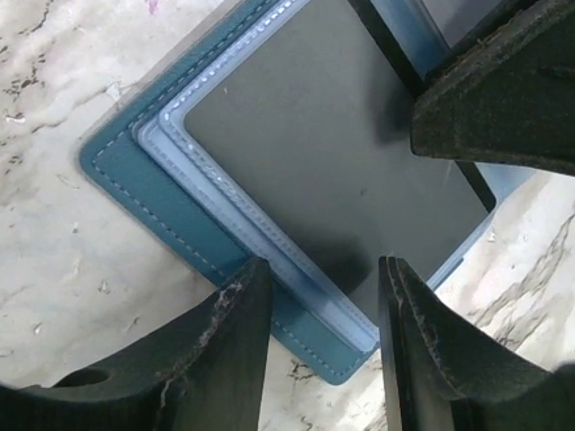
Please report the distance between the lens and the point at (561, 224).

20.3 cm.

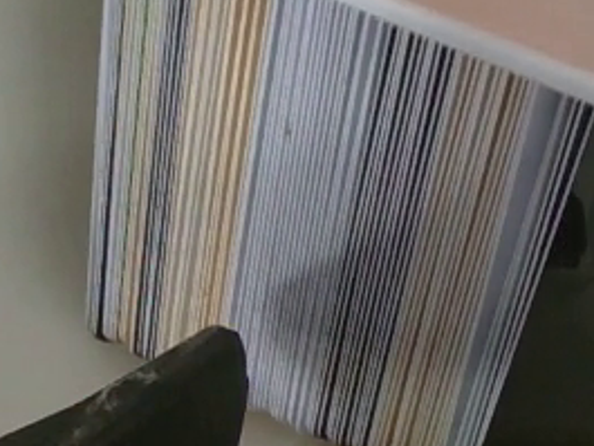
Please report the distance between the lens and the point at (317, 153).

14.4 cm.

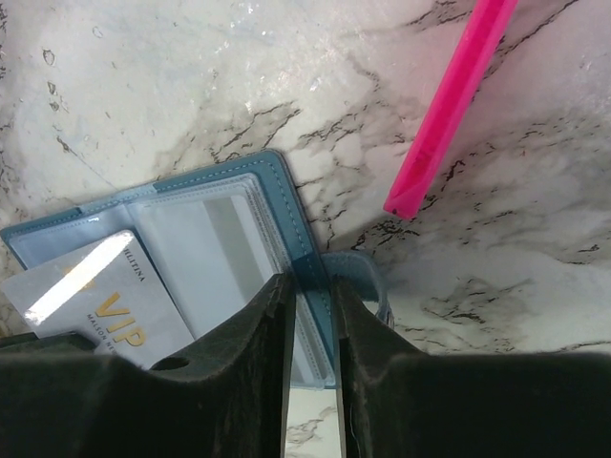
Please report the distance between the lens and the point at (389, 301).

14.7 cm.

